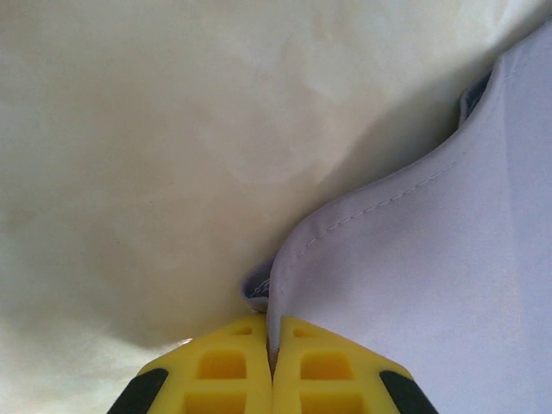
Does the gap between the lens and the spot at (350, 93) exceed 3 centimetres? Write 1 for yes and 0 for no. 1
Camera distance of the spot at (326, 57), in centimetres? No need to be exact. 8 centimetres
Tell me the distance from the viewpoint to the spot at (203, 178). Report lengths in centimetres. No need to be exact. 8 centimetres
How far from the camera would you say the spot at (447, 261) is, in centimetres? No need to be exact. 12 centimetres
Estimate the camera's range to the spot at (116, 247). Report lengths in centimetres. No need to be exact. 7 centimetres
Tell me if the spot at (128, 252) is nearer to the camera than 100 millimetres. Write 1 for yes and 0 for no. 1
